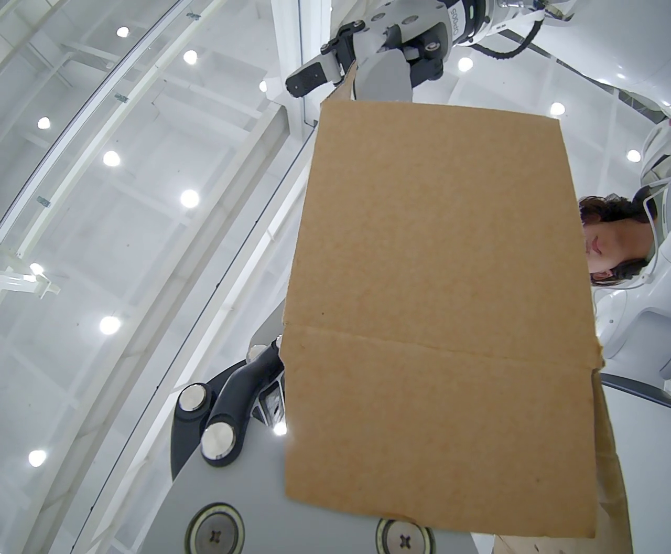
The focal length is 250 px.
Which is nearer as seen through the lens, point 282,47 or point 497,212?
point 497,212

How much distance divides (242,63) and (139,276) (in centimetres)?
323.5

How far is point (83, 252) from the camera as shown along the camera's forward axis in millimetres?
3228

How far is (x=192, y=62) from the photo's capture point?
331.9 centimetres

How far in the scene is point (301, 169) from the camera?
332.3 cm

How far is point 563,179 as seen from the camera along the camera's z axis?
0.198 feet

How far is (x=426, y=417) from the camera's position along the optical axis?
4.9 cm

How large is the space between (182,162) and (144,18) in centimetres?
194.7

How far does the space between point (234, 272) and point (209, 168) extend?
1430mm

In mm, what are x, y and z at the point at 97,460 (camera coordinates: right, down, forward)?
(-3381, 2929, 3589)

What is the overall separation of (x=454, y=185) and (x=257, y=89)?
13.866 ft

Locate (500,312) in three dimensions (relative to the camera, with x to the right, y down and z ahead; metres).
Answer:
(0.041, 0.010, 0.054)

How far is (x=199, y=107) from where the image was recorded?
132.03 inches

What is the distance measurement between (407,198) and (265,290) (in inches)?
157.41

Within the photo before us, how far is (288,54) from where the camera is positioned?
290.1 centimetres

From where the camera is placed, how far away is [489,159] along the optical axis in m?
0.06

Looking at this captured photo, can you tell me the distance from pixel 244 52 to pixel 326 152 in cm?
458.5

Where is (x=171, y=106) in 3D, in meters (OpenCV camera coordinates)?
(-1.988, -2.200, 3.297)

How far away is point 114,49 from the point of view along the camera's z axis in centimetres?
296.8

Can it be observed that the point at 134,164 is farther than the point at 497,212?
Yes
